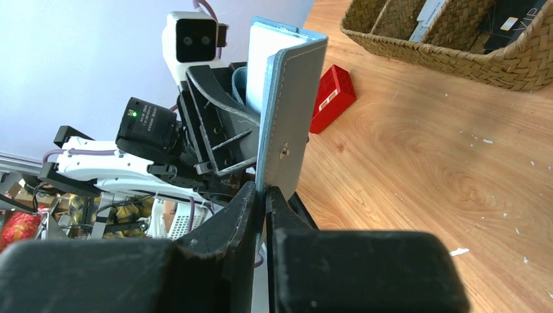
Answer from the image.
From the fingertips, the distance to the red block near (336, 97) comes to 30.4 cm.
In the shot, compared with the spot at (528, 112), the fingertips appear lower.
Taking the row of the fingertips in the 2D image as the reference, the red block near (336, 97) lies above it.
